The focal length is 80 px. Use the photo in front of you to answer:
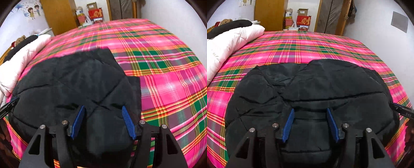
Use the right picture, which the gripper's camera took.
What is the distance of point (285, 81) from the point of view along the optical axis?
0.145 m

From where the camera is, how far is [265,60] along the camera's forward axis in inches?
13.30

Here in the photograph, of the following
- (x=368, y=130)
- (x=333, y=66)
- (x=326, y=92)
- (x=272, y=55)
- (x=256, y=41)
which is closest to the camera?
(x=368, y=130)

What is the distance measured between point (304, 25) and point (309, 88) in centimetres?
250.4

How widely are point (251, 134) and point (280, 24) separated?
2.281 meters

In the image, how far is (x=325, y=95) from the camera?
0.123m

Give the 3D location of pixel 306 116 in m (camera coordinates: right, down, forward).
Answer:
(-0.005, 0.045, 0.107)

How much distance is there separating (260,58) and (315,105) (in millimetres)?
389

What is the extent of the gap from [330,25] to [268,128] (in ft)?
10.436

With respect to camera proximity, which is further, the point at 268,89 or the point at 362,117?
the point at 268,89

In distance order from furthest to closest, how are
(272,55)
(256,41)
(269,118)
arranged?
1. (256,41)
2. (272,55)
3. (269,118)

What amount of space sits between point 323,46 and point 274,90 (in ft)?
1.797

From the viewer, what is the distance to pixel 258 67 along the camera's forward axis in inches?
6.73

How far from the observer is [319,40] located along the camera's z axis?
0.661 meters

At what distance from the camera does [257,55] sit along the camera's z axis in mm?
365

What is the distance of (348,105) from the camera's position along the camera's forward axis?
0.385 ft

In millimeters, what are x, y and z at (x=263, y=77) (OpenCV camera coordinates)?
(-96, -13, 145)

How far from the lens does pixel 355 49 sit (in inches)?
25.87

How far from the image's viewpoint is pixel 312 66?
176 mm

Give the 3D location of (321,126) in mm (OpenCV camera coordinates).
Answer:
(15, 55, 93)

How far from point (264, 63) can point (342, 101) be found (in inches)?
13.66

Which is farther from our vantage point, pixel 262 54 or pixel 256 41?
pixel 256 41

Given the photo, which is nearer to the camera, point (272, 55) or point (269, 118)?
point (269, 118)
